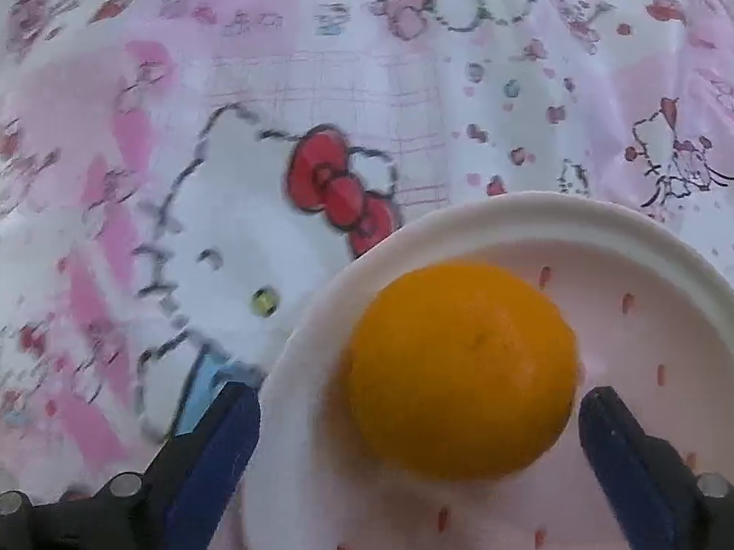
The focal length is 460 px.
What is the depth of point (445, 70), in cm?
18.9
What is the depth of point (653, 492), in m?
0.070
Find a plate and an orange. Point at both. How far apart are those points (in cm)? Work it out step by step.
Plate: at (699, 267), depth ≈ 15.6 cm
Orange: at (462, 370), depth ≈ 11.0 cm
Difference in the image plane ≈ 10.2 cm
Depth difference = 15.6 - 11.0 = 4.6 cm
Total distance = sqrt(difference in the image plane^2 + depth difference^2) = sqrt(10.2^2 + 4.6^2) = 11.2 cm
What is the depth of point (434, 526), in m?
0.137
